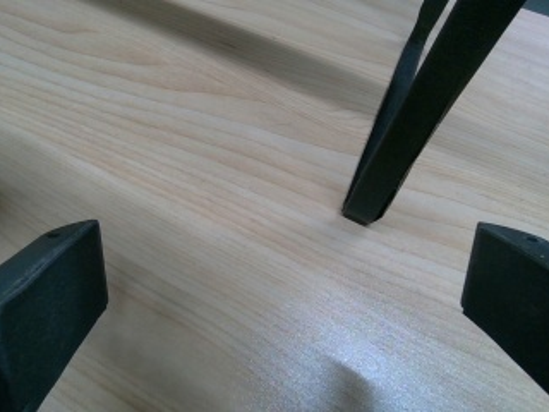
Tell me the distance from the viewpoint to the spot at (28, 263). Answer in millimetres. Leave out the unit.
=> 64
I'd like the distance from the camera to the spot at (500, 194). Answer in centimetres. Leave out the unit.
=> 19
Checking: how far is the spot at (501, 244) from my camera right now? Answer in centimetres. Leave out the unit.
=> 8
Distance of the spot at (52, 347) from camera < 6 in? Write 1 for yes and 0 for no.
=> 1
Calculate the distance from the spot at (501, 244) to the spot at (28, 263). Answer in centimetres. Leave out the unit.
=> 9
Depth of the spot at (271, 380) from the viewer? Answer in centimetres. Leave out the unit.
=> 11
